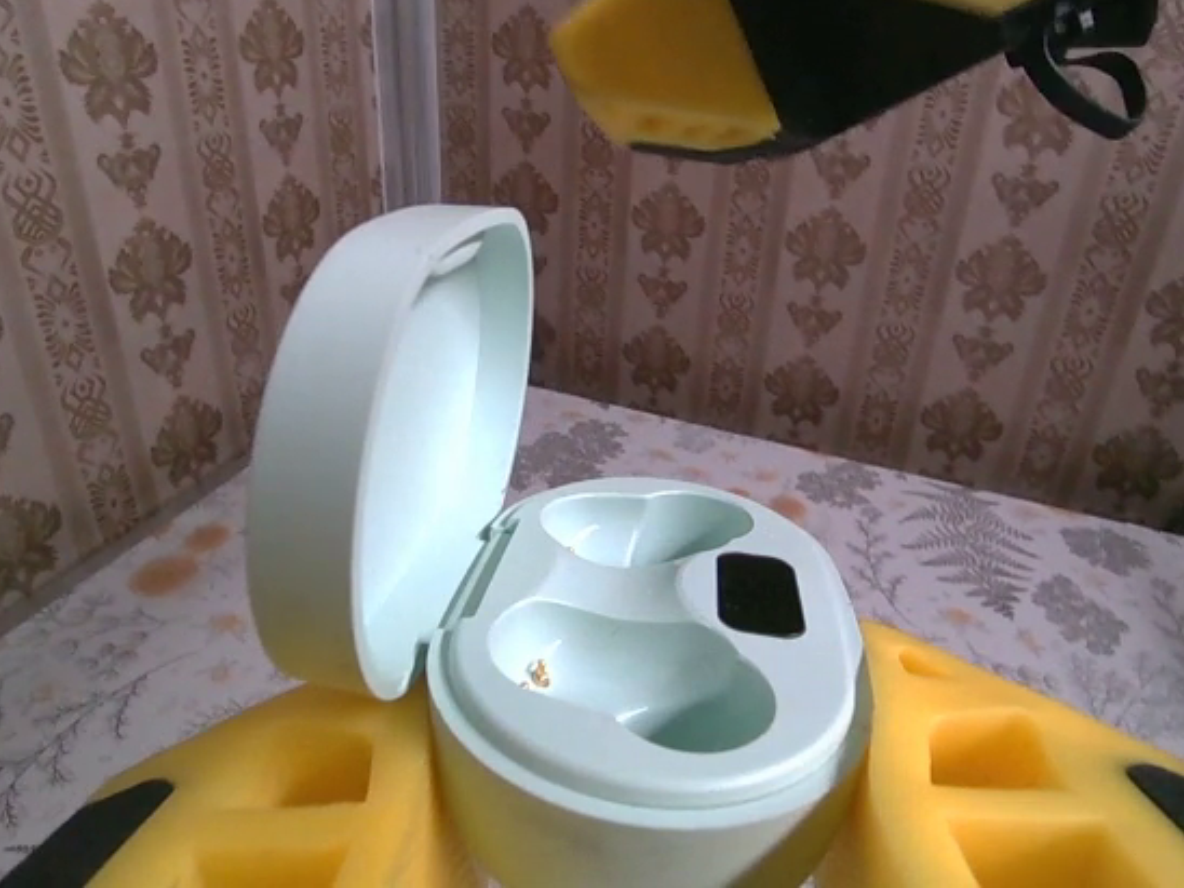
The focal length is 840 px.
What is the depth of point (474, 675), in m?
0.07
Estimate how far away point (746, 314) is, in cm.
76.0
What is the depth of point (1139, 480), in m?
0.69
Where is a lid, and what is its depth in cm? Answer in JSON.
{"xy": [433, 327], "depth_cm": 9.2}
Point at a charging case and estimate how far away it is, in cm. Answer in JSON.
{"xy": [634, 649], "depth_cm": 7.7}
